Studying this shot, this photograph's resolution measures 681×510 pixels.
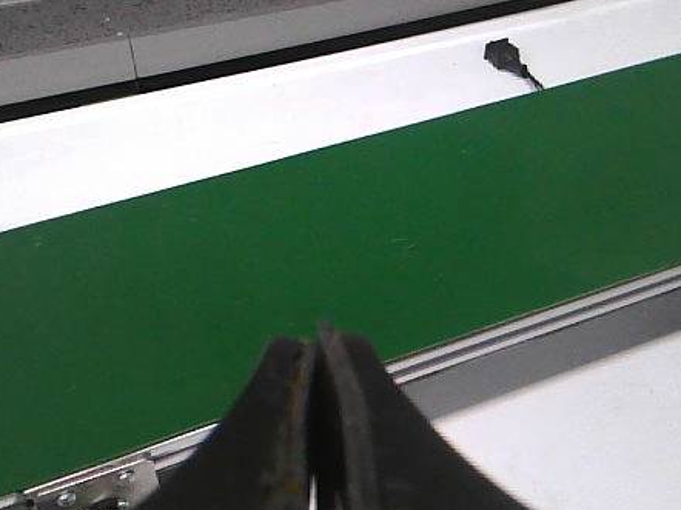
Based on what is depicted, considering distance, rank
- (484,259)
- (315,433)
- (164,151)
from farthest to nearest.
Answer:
(164,151) > (484,259) > (315,433)

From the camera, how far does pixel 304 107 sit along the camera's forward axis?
57.4 centimetres

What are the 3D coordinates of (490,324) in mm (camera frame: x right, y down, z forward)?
(71, 33, 365)

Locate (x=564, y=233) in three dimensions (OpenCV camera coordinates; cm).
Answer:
(11.8, -1.2, 40.3)

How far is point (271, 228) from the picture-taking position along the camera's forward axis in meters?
0.401

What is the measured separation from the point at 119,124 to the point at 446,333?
32.1 cm

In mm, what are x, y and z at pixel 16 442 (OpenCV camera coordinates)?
(-137, 79, 321)

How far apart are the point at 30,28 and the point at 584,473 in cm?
44.3

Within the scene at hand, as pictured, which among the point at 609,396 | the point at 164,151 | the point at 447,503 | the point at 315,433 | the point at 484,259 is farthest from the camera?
the point at 164,151

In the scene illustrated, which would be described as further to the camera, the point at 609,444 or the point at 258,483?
the point at 609,444

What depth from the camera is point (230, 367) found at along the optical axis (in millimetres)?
347

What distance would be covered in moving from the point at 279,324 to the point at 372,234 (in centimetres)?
7.4

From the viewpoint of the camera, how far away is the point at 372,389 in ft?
0.329

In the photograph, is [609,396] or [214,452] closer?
[214,452]

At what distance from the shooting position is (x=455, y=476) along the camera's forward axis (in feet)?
0.259

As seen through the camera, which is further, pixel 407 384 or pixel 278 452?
pixel 407 384

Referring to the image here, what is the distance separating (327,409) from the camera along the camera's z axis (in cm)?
11.2

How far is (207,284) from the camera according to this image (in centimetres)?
37.7

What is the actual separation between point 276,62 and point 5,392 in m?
0.365

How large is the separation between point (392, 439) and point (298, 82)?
0.532 meters

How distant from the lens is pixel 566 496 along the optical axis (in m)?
0.384

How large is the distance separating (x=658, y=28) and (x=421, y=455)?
2.166ft

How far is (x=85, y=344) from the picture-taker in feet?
1.157
